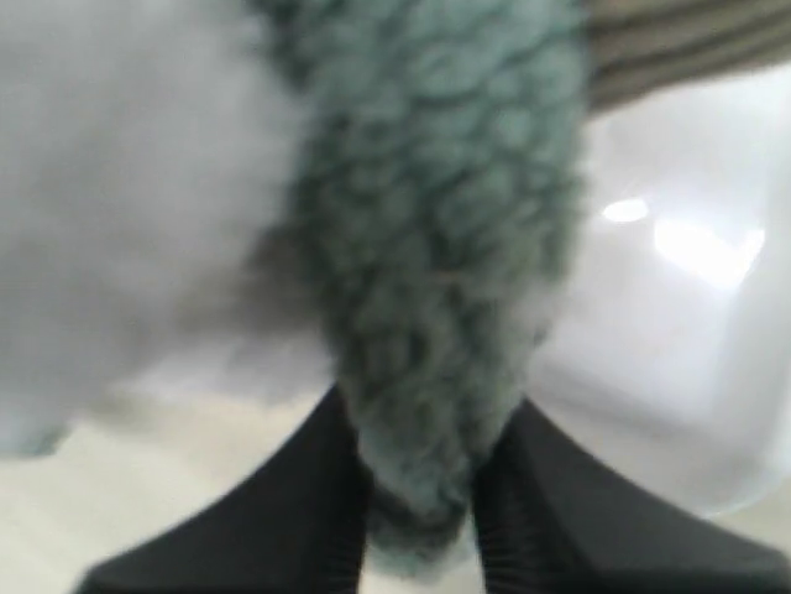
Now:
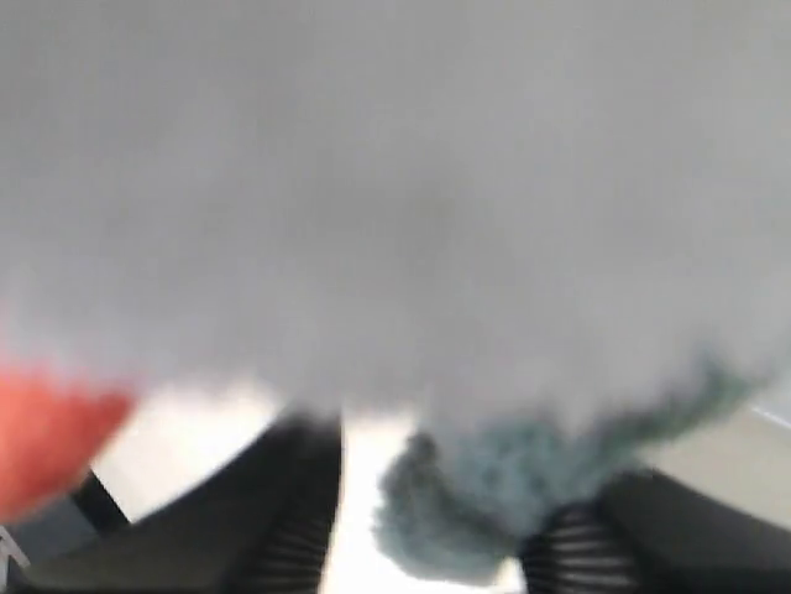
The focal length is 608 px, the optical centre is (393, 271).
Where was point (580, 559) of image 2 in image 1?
on the gripper
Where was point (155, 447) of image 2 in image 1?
out of view
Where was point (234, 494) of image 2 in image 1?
on the gripper
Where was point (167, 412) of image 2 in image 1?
out of view
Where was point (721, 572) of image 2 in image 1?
on the gripper
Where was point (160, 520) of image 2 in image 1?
on the gripper
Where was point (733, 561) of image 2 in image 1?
on the gripper
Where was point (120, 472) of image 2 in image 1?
out of view
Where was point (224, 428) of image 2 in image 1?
out of view
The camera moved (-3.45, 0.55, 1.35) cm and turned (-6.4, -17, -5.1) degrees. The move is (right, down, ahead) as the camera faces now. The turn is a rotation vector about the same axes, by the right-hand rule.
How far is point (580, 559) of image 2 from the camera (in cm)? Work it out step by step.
In image 1: it moves with the camera, so can't triangulate
Estimated depth ≈ 6.6 cm
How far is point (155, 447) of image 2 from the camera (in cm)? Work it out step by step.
In image 1: out of view, so can't triangulate
Estimated depth ≈ 31.4 cm
